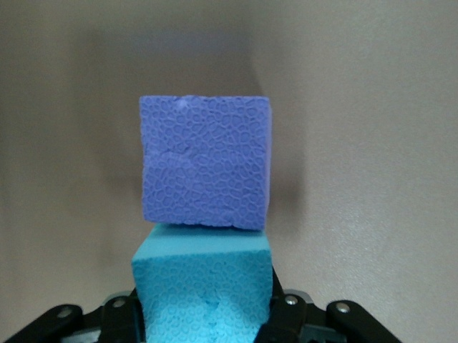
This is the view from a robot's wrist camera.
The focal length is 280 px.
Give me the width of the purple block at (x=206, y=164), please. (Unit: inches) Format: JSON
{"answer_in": 2.1}

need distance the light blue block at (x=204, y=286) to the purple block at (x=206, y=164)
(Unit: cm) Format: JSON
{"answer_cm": 5.3}

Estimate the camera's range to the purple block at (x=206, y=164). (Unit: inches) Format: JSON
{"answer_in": 4.5}

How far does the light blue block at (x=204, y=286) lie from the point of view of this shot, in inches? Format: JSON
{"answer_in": 4.7}

